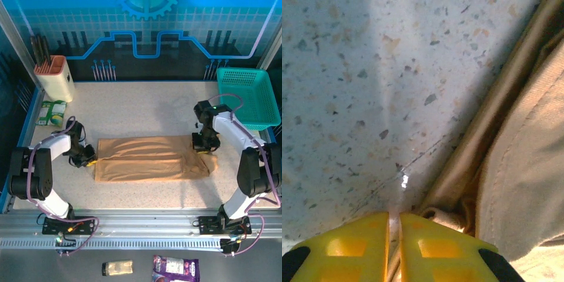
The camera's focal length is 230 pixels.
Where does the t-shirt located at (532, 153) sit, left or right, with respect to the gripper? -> right
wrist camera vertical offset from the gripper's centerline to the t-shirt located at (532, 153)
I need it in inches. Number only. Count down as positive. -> -1.1
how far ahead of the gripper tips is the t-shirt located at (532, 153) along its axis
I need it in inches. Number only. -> 0.5
